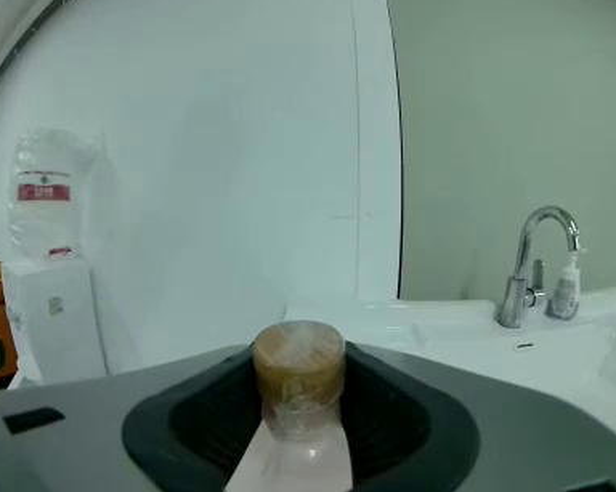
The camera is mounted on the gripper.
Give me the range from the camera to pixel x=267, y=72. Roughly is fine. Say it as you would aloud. Twenty-one inches.
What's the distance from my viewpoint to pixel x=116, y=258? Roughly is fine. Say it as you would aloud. Twenty-eight inches.
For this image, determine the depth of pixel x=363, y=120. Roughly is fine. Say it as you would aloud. Twenty inches.
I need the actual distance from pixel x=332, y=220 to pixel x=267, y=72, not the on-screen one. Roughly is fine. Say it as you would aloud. Seventeen inches.
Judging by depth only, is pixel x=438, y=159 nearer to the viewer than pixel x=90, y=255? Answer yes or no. Yes.
